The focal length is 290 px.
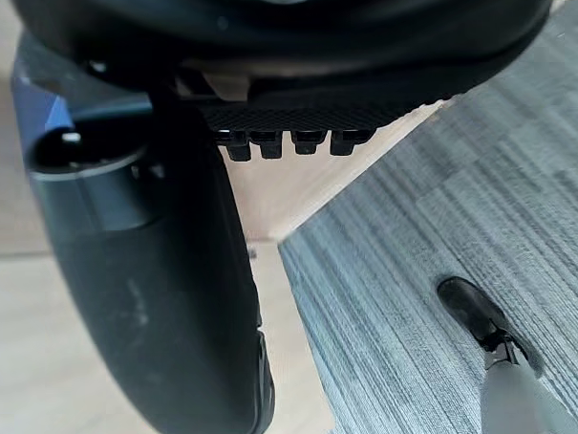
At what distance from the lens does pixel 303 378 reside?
0.592 metres

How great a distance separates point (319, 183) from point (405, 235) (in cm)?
21.2

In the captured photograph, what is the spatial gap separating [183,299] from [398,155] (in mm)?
605

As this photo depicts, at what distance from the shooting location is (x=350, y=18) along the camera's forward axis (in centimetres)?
4.3

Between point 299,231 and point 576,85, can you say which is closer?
point 576,85

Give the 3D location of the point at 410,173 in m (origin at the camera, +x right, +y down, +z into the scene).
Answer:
(0.245, -0.088, 0.581)

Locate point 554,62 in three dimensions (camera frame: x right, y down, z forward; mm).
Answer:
(429, -250, 453)

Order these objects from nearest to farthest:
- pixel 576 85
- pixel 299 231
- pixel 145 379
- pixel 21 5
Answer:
1. pixel 21 5
2. pixel 145 379
3. pixel 576 85
4. pixel 299 231

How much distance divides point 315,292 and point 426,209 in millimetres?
320

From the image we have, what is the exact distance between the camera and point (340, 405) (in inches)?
26.33

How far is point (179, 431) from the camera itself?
76mm

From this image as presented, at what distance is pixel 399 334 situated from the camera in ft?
1.945

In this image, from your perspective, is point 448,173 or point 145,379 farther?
point 448,173

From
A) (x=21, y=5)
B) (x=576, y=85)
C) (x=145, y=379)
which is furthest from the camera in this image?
(x=576, y=85)

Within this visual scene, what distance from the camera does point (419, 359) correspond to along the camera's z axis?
1.876 ft

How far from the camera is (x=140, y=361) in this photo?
64 mm

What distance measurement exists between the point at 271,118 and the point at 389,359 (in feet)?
2.174

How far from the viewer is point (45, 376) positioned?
11.98 inches

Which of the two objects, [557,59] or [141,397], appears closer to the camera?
[141,397]

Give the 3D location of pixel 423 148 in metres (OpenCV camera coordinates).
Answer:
(0.265, -0.135, 0.566)

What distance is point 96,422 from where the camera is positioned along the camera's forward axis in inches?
12.50

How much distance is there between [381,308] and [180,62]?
64.4 cm

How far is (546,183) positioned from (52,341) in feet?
2.371
